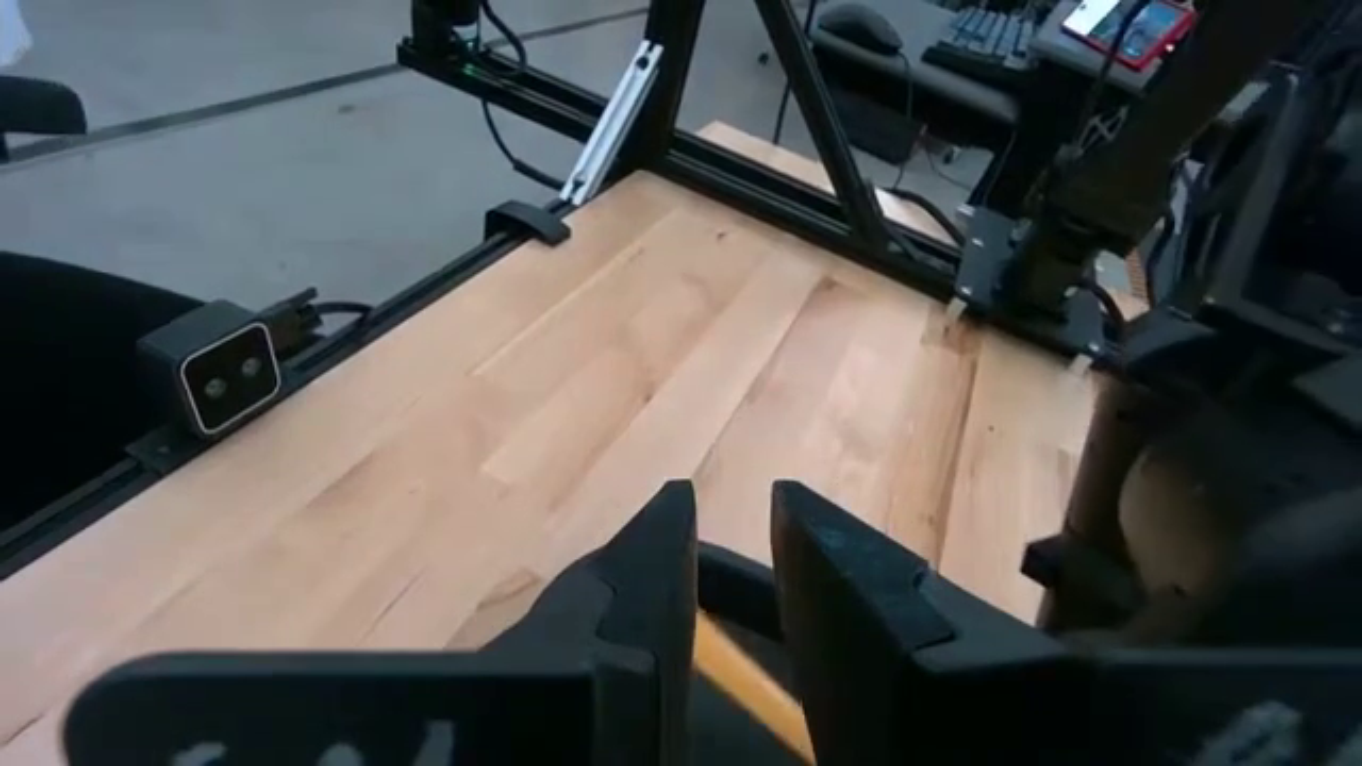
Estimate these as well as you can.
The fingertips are 193 mm off the table.
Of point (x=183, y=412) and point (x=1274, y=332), point (x=183, y=412) is lower.
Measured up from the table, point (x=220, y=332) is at 56 mm.
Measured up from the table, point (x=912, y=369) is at 0 mm.
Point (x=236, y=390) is 26 mm above the table.
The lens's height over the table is 274 mm.
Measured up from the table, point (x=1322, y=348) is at 224 mm.
